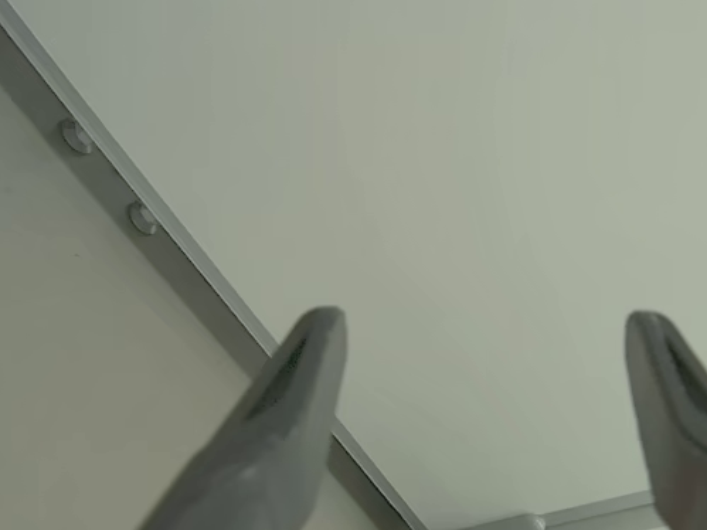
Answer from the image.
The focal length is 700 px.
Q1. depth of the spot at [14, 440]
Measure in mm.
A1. 587

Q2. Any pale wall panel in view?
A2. Yes.

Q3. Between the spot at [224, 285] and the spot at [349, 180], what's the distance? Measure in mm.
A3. 194

